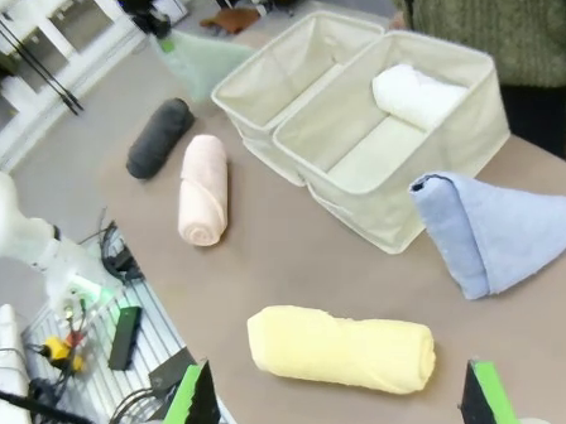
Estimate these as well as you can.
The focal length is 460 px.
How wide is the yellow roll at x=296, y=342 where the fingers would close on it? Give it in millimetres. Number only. 74
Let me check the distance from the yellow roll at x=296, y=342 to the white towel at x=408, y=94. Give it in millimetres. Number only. 420
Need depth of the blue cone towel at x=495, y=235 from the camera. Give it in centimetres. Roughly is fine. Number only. 48
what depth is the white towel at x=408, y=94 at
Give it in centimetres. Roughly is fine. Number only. 69
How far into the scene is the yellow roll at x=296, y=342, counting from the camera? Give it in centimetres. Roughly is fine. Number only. 54
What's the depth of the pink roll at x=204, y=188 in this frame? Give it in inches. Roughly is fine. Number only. 30
